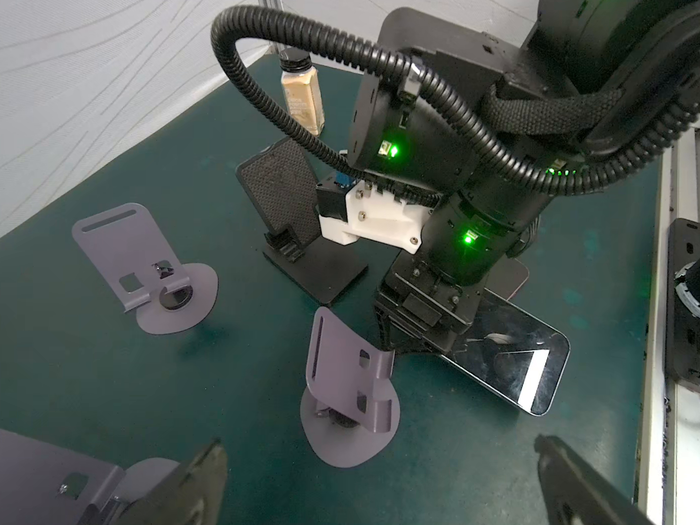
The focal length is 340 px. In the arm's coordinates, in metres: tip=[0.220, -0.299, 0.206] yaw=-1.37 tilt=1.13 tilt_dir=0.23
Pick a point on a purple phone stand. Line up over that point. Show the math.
Purple phone stand: pixel (347, 389)
Where the gripper would land: (387, 514)
Offset right in the picture ≈ -0.025 m
Offset up in the picture ≈ 0.060 m
Picture right, in the arm's axes = (cos(yaw), sin(yaw)) = (cos(-1.37), sin(-1.37)) = (0.199, -0.980)
Picture up, in the arm's axes = (-sin(yaw), cos(yaw)) = (0.980, 0.199)
Move = offset right × picture right + offset up × picture up = -0.025 × (0.199, -0.980) + 0.060 × (0.980, 0.199) = (0.054, 0.036) m
Target = tip + move = (0.220, -0.299) + (0.054, 0.036) = (0.274, -0.263) m
Distance to move = √(0.054² + 0.036²) = 0.065 m
Lined up before moving (within 0.02 m)? 0.065 ≥ 0.02, so no
